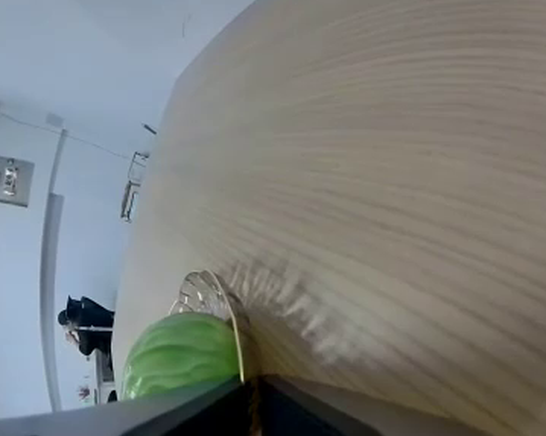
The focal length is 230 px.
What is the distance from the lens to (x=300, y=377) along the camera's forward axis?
3.75 inches

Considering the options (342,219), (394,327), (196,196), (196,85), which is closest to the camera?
(394,327)

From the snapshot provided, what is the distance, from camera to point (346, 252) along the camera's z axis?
102 millimetres

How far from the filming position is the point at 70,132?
1862 mm

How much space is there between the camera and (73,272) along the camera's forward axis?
6.848 feet

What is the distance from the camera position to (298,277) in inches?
4.65

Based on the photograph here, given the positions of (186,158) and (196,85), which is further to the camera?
(196,85)

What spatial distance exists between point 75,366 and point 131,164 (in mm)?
2959

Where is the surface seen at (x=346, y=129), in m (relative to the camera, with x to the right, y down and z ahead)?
(0.038, -0.047, 0.120)

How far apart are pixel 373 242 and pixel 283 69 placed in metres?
0.17

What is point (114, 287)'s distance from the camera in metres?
2.42

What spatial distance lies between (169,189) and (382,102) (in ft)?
1.12

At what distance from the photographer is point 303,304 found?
0.11 metres

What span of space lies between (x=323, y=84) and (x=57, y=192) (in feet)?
9.43

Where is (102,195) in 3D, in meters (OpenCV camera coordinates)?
(-1.851, -0.328, 2.189)

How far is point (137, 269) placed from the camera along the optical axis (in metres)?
0.45

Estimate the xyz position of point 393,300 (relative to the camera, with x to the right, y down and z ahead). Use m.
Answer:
(0.046, 0.029, 0.077)

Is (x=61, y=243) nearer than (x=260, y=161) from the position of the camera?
No

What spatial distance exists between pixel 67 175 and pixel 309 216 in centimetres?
284.3

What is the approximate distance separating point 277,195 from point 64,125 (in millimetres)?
2706

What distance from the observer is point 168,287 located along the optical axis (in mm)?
268

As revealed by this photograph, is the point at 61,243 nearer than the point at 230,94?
No

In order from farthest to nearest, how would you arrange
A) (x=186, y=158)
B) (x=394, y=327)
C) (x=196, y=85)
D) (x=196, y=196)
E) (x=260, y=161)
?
(x=196, y=85), (x=186, y=158), (x=196, y=196), (x=260, y=161), (x=394, y=327)
